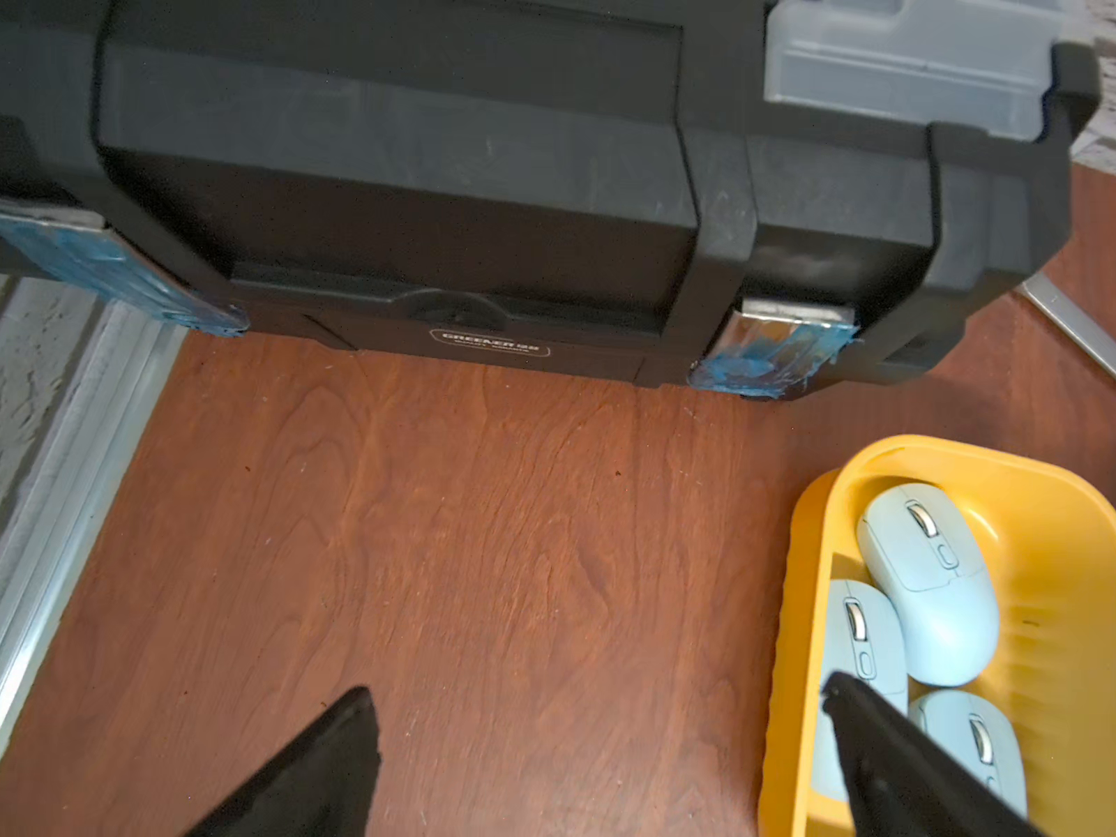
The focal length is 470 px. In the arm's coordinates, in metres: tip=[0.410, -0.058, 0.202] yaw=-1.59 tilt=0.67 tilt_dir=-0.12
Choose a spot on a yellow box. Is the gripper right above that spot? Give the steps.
Yellow box: at (1059, 678)
Spot straight below the gripper: (588, 579)
Error right in the picture ~ 0.259 m
Error up in the picture ~ -0.048 m
Picture right, in the arm's axes = (cos(yaw), sin(yaw)) = (cos(-1.59), sin(-1.59)) = (-0.019, -1.000)
Picture up, in the arm's axes = (-sin(yaw), cos(yaw)) = (1.000, -0.019)
Move = error right * picture right + error up * picture up = 0.259 * (-0.019, -1.000) + (-0.048) * (1.000, -0.019) = (-0.053, -0.258) m
New position = tip + move = (0.410, -0.058) + (-0.053, -0.258) = (0.357, -0.316) m
Length of the move = sqrt((-0.053)**2 + (-0.258)**2) = 0.263 m
Lined up (within 0.02 m)? 0.263 >= 0.02, so no
